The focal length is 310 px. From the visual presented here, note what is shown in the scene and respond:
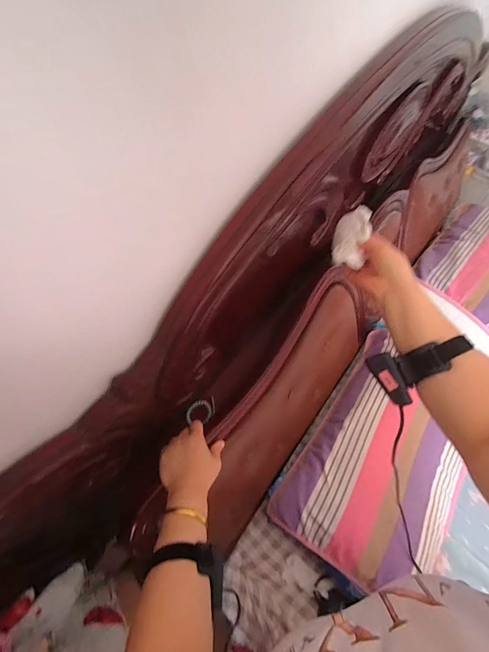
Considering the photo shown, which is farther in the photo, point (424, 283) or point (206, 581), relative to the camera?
point (424, 283)

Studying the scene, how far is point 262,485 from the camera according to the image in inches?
29.22

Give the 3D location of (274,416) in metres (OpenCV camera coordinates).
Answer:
(0.064, 0.195, 0.668)

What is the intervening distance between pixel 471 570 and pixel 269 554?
19.20 inches

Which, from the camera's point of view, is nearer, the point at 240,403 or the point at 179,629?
the point at 179,629

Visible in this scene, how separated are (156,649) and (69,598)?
9.17 inches

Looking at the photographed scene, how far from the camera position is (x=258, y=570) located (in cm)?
69.4

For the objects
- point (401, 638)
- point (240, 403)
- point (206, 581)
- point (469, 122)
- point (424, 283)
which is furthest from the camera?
point (469, 122)

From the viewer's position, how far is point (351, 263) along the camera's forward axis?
0.46 metres

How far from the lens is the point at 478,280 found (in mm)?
1049

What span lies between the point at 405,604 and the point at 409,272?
1.149 ft

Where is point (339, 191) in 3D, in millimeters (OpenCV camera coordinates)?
(189, -269, 622)

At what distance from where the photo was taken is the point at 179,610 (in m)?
0.33

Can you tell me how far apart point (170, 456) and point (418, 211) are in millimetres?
1056

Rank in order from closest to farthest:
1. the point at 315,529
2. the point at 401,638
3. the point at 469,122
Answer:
the point at 401,638
the point at 315,529
the point at 469,122

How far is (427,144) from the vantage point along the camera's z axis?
1303 mm

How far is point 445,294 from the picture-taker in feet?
3.38

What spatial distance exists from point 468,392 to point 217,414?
0.45 meters

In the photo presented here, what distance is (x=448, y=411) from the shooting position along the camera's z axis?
35.1 cm

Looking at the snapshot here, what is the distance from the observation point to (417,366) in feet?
1.24

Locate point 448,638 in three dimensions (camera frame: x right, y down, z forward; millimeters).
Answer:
(144, 220, 220)

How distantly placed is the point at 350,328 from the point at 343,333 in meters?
0.04
